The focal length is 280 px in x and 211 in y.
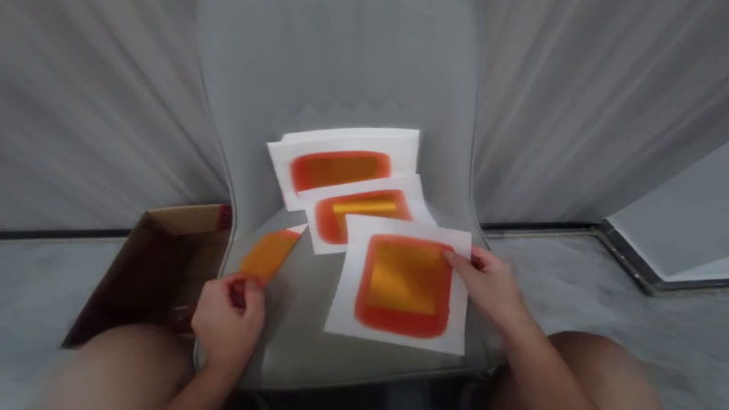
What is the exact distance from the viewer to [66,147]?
649 mm

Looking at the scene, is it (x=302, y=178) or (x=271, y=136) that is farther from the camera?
(x=302, y=178)

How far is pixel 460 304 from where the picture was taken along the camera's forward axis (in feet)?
1.36

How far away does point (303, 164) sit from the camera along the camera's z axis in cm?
48.4

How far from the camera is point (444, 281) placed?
0.42 metres

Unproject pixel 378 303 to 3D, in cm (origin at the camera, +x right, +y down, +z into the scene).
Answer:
(2.0, 18.5, 43.0)

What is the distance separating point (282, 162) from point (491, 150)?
0.49 m

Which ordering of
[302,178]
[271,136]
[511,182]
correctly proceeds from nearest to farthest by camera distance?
1. [271,136]
2. [302,178]
3. [511,182]

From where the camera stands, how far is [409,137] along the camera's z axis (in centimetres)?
46.5

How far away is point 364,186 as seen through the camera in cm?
53.2

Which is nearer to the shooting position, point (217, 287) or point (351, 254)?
point (217, 287)

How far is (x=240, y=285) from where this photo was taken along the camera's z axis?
42.1 cm

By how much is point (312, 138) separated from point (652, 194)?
1.05 metres

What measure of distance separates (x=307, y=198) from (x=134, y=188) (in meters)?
0.60

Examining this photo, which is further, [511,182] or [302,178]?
[511,182]

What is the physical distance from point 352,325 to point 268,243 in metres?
0.21

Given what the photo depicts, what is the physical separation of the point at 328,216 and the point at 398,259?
0.614ft

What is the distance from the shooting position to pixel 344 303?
438mm

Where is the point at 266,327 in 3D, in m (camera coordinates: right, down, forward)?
(-0.132, 0.217, 0.410)

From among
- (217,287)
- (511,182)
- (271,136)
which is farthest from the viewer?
(511,182)

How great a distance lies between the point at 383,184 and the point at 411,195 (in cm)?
6.1

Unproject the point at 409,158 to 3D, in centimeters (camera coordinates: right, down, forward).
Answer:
(7.9, -10.9, 49.0)

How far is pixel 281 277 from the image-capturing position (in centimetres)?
46.1
